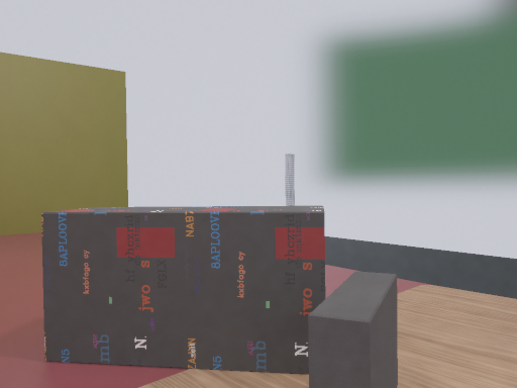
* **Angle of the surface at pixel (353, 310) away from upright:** 90°
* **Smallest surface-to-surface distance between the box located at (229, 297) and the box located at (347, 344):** 0.018 m
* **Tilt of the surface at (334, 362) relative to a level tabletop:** 90°
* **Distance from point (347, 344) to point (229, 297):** 0.120 m
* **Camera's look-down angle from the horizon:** 1°
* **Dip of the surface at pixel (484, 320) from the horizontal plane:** 0°
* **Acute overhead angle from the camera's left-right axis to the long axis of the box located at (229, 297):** 8°
